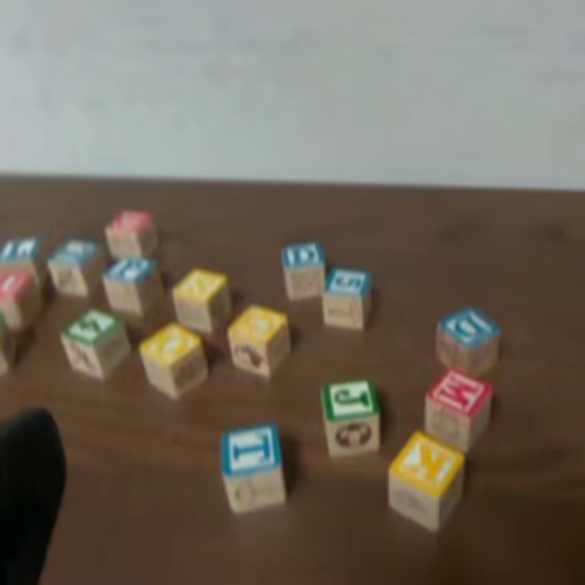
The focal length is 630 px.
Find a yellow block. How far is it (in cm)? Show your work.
Position in the image: (426, 465)
Edge pixels: (401, 451), (454, 479)
Span in pixels = √((454 − 401)² + (479 − 451)²) = 60 px
Real span ≈ 3.1 cm
Distance from the camera = focal length × real span / span in pixels = 630 × 3.1 / 60 = 32.5 cm
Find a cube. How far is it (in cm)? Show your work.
Position in the image: (348, 399)
Edge pixels: (348, 381), (355, 453)
Span in pixels = √((355 − 348)² + (453 − 381)²) = 72 px
Real span ≈ 4.1 cm
Distance from the camera = focal length × real span / span in pixels = 630 × 4.1 / 72 = 35.9 cm
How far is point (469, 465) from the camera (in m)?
0.359
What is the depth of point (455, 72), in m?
0.575
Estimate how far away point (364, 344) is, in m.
0.446
